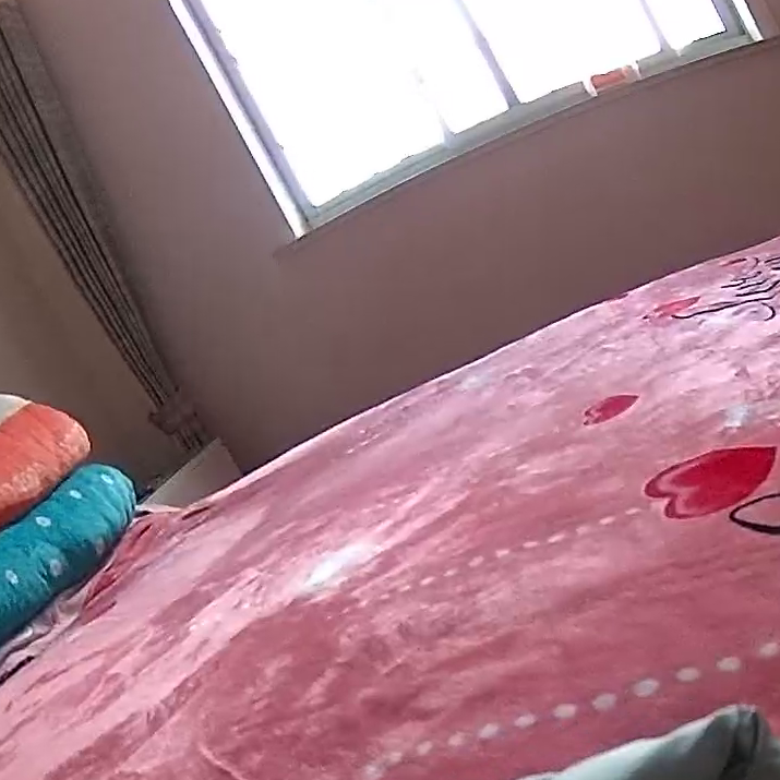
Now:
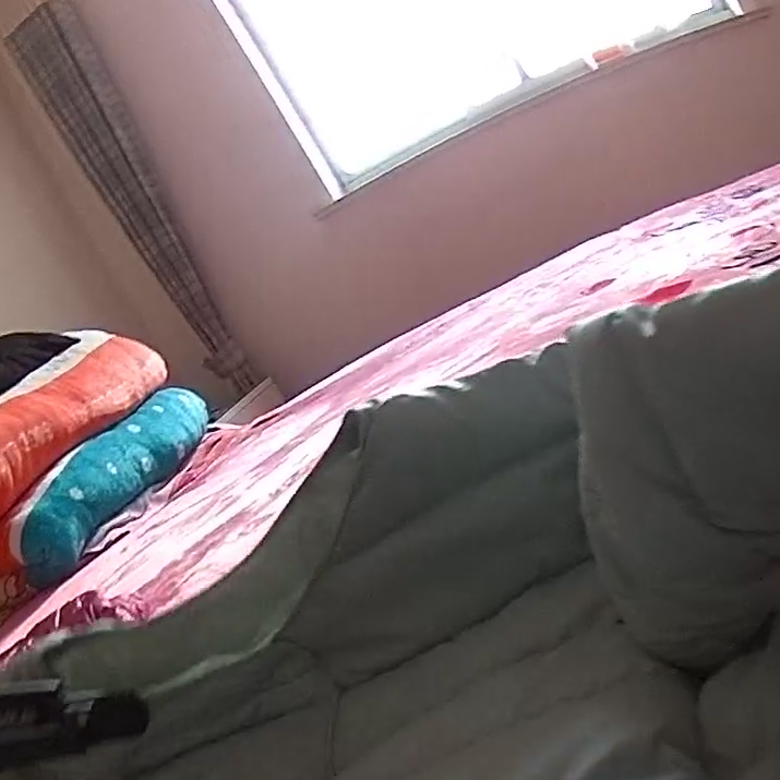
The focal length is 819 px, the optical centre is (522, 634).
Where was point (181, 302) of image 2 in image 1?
[125, 350]
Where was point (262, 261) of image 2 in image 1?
[216, 305]
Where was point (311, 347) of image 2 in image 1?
[266, 404]
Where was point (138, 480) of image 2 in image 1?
[44, 587]
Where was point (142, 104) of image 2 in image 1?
[91, 124]
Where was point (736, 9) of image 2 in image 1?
[755, 34]
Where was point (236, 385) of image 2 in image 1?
[183, 443]
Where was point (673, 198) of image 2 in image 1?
[677, 246]
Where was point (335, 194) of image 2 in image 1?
[298, 231]
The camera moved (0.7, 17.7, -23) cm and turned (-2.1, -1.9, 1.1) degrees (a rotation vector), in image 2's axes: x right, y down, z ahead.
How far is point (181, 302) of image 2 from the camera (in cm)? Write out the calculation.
In image 1: (125, 350)
Lens distortion: too large to triangulate
Estimated depth ≈ 215.3 cm
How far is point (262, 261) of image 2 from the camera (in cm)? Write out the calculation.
In image 1: (216, 305)
Lens distortion: too large to triangulate
Estimated depth ≈ 218.8 cm
